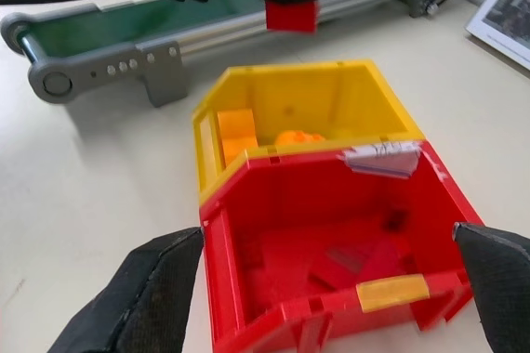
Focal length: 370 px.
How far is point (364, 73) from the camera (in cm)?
35.2
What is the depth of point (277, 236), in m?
0.30
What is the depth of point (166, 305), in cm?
7.5
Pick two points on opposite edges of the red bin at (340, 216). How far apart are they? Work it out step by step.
Physical size ~ 12.4 cm
Edges: (334, 152), (351, 333)
Size in the image = sqrt((351 - 334)**2 + (333 - 152)**2) = 182 px
